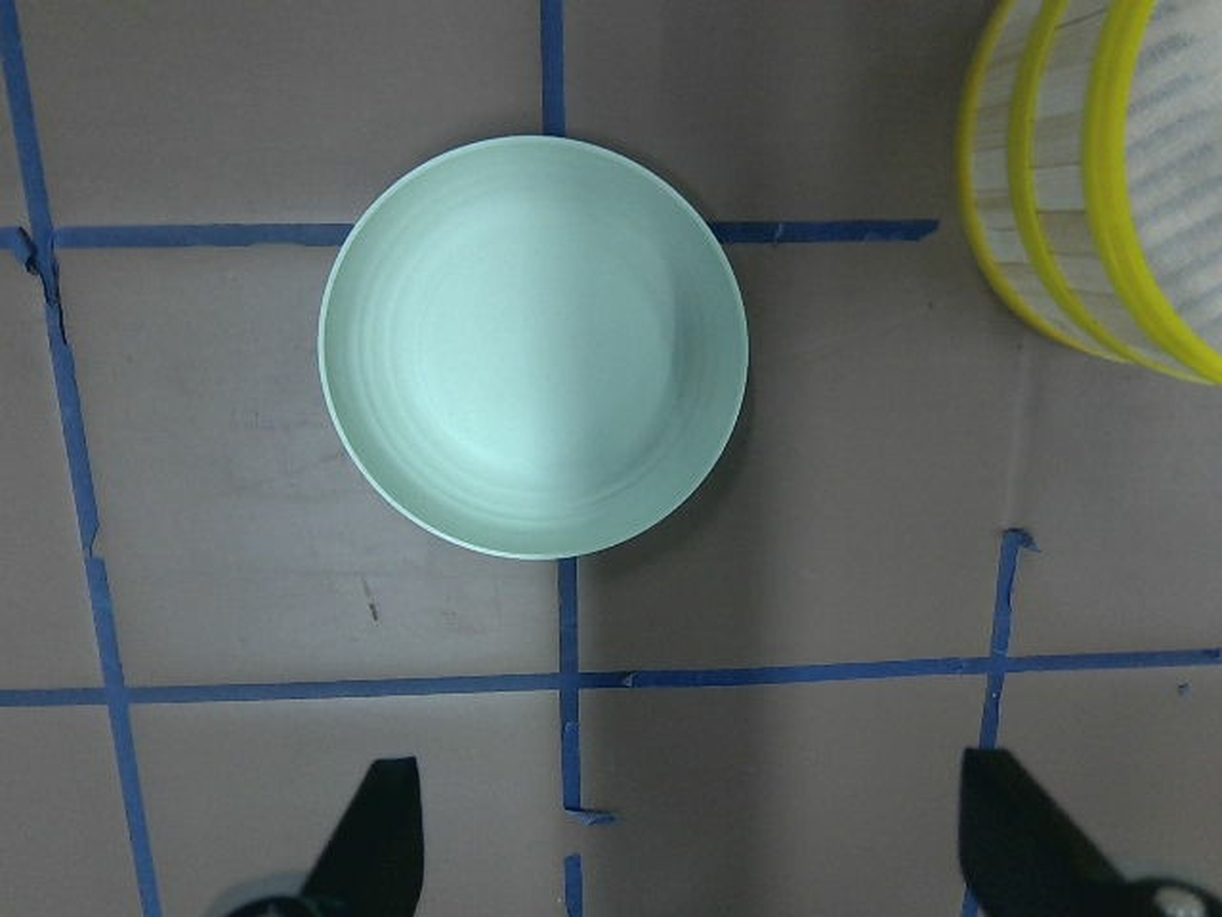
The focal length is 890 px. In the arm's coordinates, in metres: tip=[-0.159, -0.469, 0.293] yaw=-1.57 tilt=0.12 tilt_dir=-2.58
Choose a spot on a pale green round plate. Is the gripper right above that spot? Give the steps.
Pale green round plate: pixel (531, 325)
Where the gripper would land: (607, 453)
Gap right in the image ≈ -0.036 m
Gap up in the image ≈ 0.066 m
Image right, in the arm's axes = (cos(yaw), sin(yaw)) = (cos(-1.57), sin(-1.57)) = (0.001, -1.000)
Image up, in the arm's axes = (-sin(yaw), cos(yaw)) = (1.000, 0.001)
Move = gap right · image right + gap up · image up = -0.036 · (0.001, -1.000) + 0.066 · (1.000, 0.001) = (0.066, 0.036) m
New position = tip + move = (-0.159, -0.469) + (0.066, 0.036) = (-0.093, -0.433) m
Length of the move = √(0.066² + 0.036²) = 0.075 m
Lined up (within 0.02 m)? 0.075 ≥ 0.02, so no
